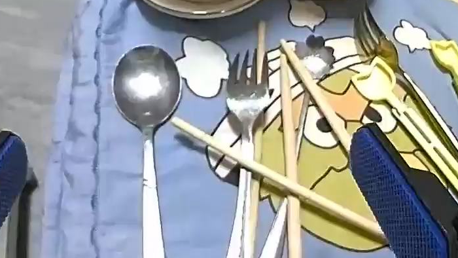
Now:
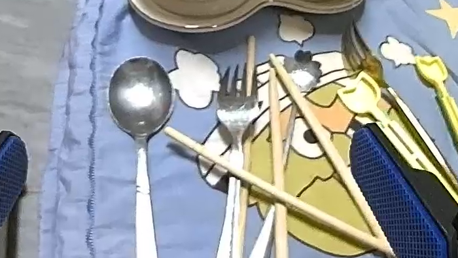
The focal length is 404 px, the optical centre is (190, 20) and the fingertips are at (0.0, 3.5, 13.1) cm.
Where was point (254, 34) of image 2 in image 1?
[264, 19]
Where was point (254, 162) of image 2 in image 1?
[266, 152]
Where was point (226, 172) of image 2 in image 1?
[236, 164]
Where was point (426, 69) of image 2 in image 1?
[441, 54]
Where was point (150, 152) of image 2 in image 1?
[157, 144]
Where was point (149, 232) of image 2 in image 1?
[156, 228]
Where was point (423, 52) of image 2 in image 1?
[438, 36]
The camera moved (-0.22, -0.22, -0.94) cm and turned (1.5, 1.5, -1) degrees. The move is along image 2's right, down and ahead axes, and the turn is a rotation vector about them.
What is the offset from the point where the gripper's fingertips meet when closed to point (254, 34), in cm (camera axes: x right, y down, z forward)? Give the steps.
Match in image 1: (264, 19)
Lens distortion: small
With the camera's turn undone = (264, 19) rotated by (-1.5, -1.5, 1) degrees = (253, 31)
Disparity in y = 31 − 34 = -3 px, too small to triangulate
Depth by eye ≈ 28.5 cm
Right of the camera = (x − centre x) × depth ÷ focal length = (254 − 190) × 28.5 ÷ 404 = 4.5 cm
Down from the camera = (y − centre y) × depth ÷ focal length = (34 − 20) × 28.5 ÷ 404 = 1.0 cm
From the fingertips = (right, down, depth) − fingertips = (4.5, 1.0, 28.5) − (0.0, 3.5, 13.1) = (4.5, -2.5, 15.4) cm
Would closing now pinch that exact spot? no
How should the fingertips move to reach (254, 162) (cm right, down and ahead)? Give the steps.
Match in image 1: (266, 152)
Lens distortion: small
With the camera's turn undone = (266, 152) rotated by (-1.5, -1.5, 1) degrees = (253, 164)
Disparity in y = 164 − 162 = 2 px, too small to triangulate
Depth by eye ≈ 21.4 cm
Right of the camera ≈ 3.6 cm
Down from the camera ≈ 7.9 cm
From the fingertips = (right, down, depth) − fingertips = (3.6, 7.9, 21.4) − (0.0, 3.5, 13.1) = (3.6, 4.4, 8.3) cm
Would closing now pinch that exact spot? no
